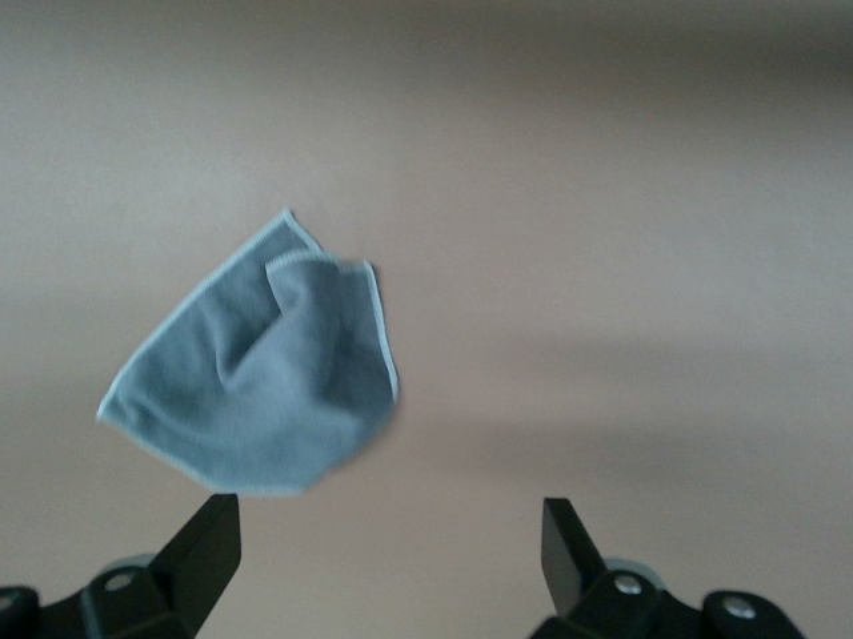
1. What's the actual width across the towel located at x=264, y=380?
1) 0.111m
2) 0.228m
2)
2. Along the viewing direction, how far away is the towel located at x=264, y=380?
1) 0.690m
2) 0.385m
2)
